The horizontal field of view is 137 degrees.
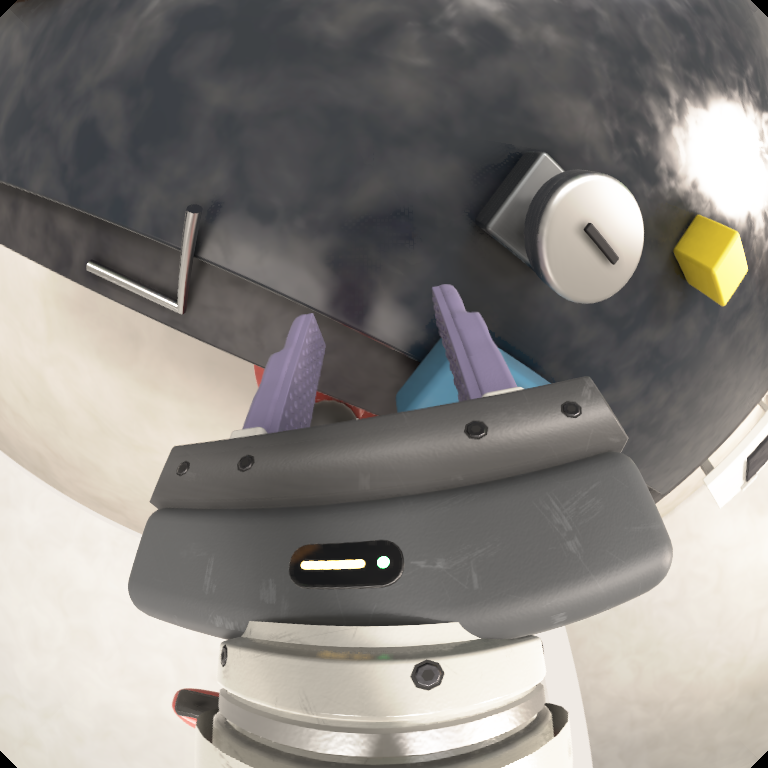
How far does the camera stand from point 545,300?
0.207 metres

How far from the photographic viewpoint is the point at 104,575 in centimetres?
183.4

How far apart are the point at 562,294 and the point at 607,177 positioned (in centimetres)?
6.1

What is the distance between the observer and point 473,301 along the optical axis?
20.7cm

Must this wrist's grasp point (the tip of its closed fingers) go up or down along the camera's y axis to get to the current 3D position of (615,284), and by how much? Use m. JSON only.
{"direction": "up", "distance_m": 0.018}

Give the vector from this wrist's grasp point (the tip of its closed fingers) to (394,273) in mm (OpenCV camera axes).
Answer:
(10, -38, 44)

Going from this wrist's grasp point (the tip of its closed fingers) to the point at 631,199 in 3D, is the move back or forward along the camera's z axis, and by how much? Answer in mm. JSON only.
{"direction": "back", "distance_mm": 52}

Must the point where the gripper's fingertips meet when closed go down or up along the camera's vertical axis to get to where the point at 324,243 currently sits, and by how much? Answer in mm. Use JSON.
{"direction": "up", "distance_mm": 53}

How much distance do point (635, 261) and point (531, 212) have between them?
6.2 centimetres

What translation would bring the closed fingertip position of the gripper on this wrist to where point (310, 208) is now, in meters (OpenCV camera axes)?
(-0.039, -0.070, 0.015)

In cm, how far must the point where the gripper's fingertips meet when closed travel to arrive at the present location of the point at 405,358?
10.5

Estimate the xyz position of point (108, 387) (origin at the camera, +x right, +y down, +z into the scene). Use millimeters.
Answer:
(-1376, 17, 1184)

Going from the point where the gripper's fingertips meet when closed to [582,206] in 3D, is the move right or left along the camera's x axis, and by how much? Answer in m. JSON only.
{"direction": "right", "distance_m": 0.088}

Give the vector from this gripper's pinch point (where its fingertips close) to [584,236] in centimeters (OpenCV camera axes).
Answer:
(9.2, -3.3, -3.8)

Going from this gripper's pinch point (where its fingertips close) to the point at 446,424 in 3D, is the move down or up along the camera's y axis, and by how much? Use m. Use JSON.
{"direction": "down", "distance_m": 0.040}

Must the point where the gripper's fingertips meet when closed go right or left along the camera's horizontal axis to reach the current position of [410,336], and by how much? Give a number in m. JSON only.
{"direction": "right", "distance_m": 0.022}

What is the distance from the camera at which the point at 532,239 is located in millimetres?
121

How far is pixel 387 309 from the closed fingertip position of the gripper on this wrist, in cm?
6.2

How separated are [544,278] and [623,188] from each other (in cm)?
6.1

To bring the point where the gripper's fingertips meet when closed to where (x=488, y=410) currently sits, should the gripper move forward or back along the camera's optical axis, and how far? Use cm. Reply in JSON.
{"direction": "back", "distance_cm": 8.6}
